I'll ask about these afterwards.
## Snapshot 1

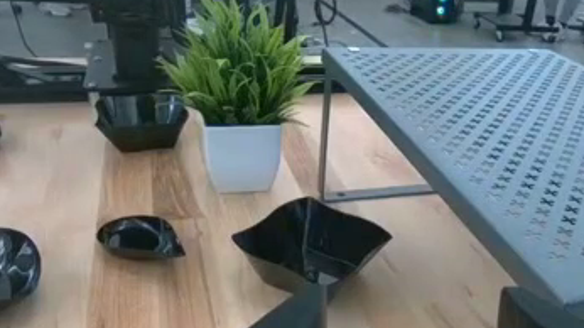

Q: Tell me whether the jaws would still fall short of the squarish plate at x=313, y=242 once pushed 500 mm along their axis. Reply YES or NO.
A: NO
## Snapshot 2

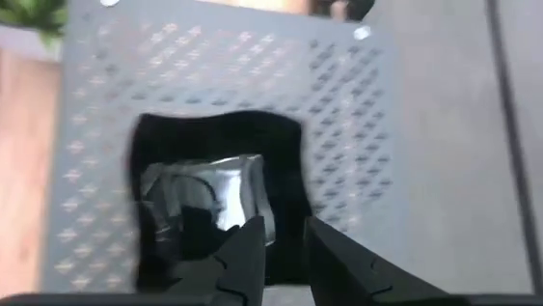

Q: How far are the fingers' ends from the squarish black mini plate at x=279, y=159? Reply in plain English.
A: That's about 81 mm.
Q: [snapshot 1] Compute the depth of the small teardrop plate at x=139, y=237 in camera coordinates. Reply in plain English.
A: The depth is 410 mm.
